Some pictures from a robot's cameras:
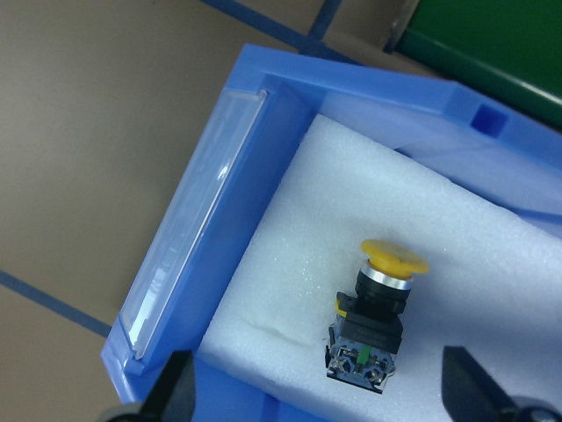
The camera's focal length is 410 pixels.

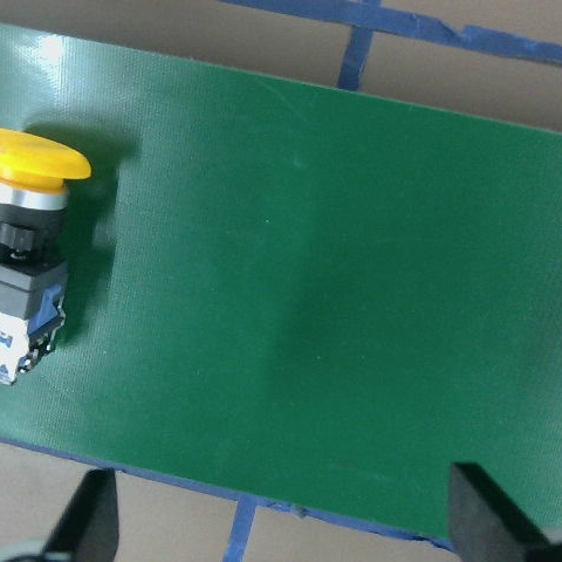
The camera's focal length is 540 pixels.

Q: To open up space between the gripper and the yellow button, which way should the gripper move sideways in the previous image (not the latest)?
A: left
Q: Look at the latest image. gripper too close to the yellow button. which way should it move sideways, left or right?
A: right
